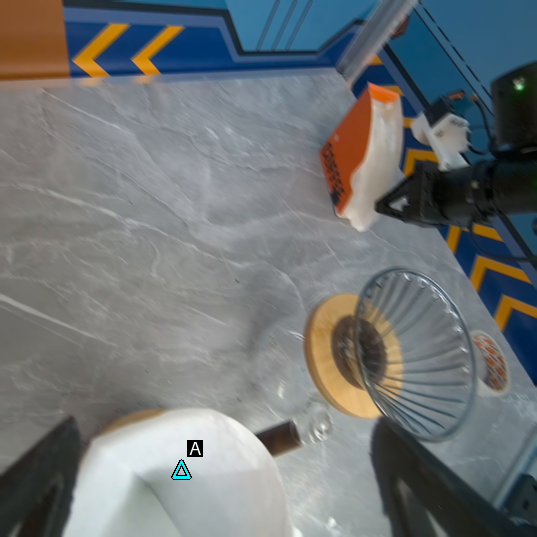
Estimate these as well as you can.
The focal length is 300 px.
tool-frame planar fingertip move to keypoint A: 2.7 centimeters left, 9.9 centimeters down
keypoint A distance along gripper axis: 5.0 centimeters
